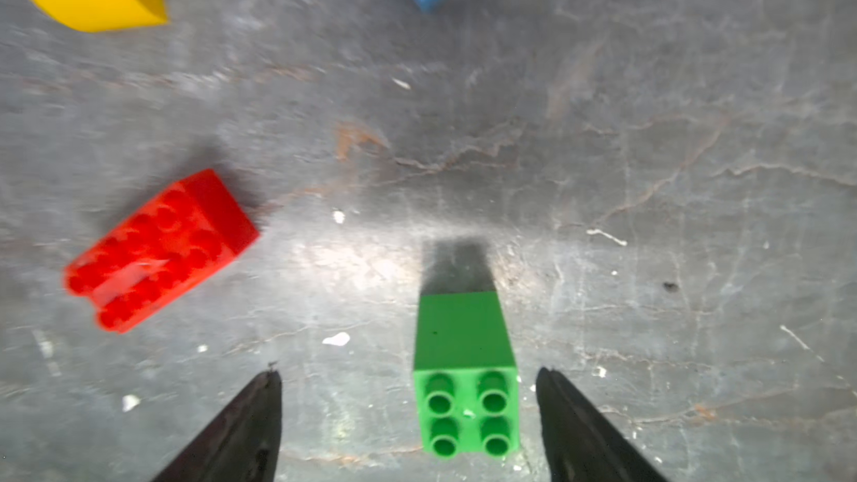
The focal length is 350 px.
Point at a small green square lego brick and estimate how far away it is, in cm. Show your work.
Pixel: (463, 357)
Opposite edges: (415, 379), (516, 373)
Size in the image = √((516 − 415)² + (379 − 373)²) = 101 px
Physical size ≈ 3.1 cm
Depth = focal length × physical size ÷ size in the image = 350 × 3.1 ÷ 101 = 10.7 cm
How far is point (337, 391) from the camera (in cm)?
16.1
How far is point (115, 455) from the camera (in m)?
0.186
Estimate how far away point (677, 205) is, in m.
0.124
